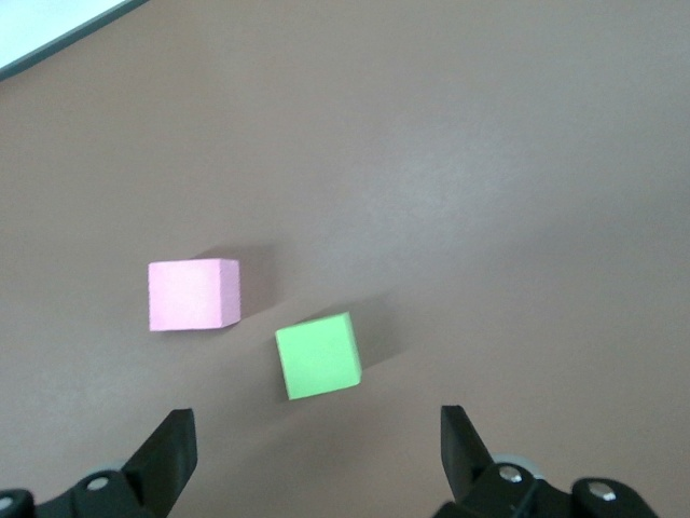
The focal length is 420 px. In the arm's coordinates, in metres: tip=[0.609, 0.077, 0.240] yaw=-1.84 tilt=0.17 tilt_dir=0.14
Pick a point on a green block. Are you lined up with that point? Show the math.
Green block: at (319, 356)
Where the gripper would land: (347, 341)
Error right in the image ≈ -0.023 m
Error up in the image ≈ -0.013 m
Image right, in the arm's axes = (cos(yaw), sin(yaw)) = (cos(-1.84), sin(-1.84)) = (-0.266, -0.964)
Image up, in the arm's axes = (-sin(yaw), cos(yaw)) = (0.964, -0.266)
Move = error right × image right + error up × image up = -0.023 × (-0.266, -0.964) + (-0.013) × (0.964, -0.266) = (-0.006, 0.026) m
Target = tip + move = (0.609, 0.077) + (-0.006, 0.026) = (0.603, 0.103) m
Distance to move = √((-0.006)² + 0.026²) = 0.027 m
Lined up (within 0.02 m)? 0.027 ≥ 0.02, so no
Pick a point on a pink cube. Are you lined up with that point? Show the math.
Pink cube: at (192, 294)
Where the gripper would land: (347, 341)
Error right in the image ≈ -0.132 m
Error up in the image ≈ 0.040 m
Image right, in the arm's axes = (cos(yaw), sin(yaw)) = (cos(-1.84), sin(-1.84)) = (-0.266, -0.964)
Image up, in the arm's axes = (-sin(yaw), cos(yaw)) = (0.964, -0.266)
Move = error right × image right + error up × image up = -0.132 × (-0.266, -0.964) + 0.040 × (0.964, -0.266) = (0.074, 0.117) m
Target = tip + move = (0.609, 0.077) + (0.074, 0.117) = (0.683, 0.194) m
Distance to move = √(0.074² + 0.117²) = 0.138 m
Lined up (within 0.02 m)? 0.138 ≥ 0.02, so no
